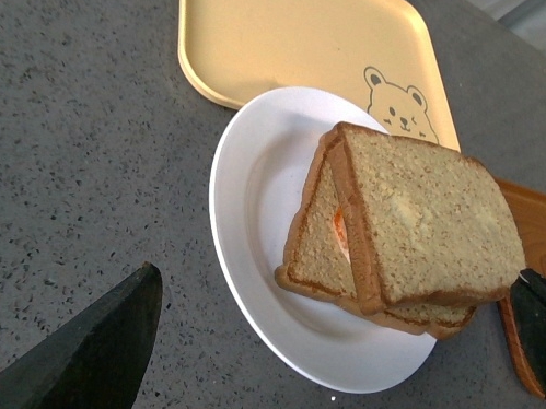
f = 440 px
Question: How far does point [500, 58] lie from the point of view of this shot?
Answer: 63.4 cm

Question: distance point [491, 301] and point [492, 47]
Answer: 51.9 cm

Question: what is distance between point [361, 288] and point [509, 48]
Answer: 63.4 cm

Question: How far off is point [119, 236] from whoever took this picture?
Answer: 22.4 cm

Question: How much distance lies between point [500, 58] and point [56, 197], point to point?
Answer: 65.2 cm

